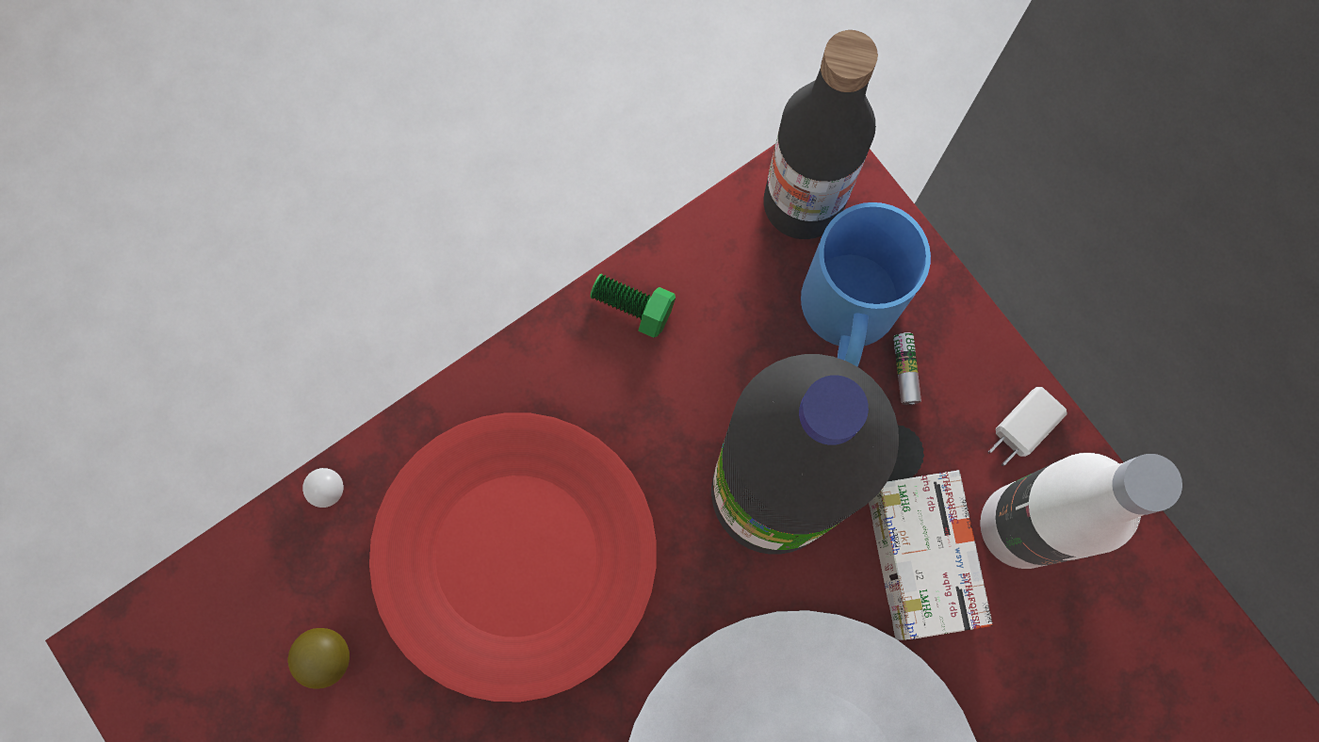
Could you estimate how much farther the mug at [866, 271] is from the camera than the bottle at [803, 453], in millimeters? about 306 millimetres
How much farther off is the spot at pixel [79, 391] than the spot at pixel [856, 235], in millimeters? about 720 millimetres
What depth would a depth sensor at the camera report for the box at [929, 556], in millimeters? about 798 millimetres
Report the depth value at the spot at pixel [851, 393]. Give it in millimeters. about 558 millimetres
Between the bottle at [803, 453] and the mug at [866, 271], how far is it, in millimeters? about 337 millimetres
